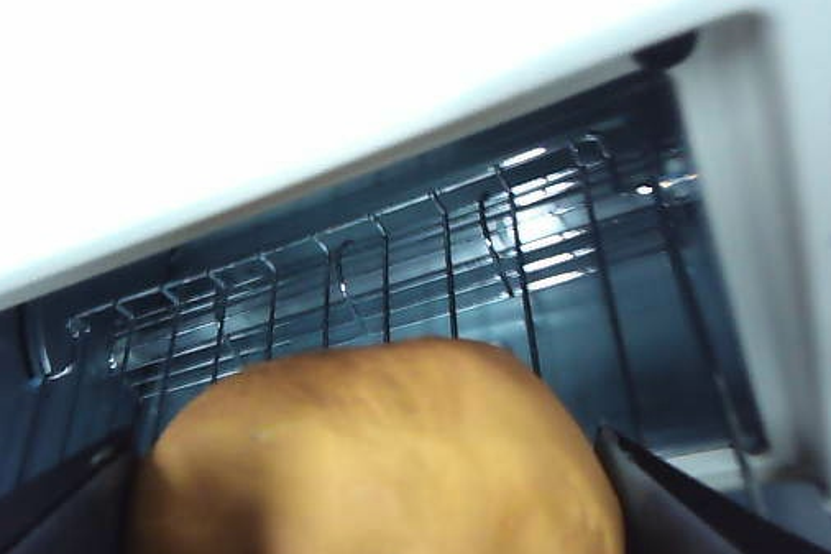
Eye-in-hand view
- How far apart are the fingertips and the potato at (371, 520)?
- approx 1.4 in
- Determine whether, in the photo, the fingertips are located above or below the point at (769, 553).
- above
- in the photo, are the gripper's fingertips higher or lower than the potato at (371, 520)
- higher
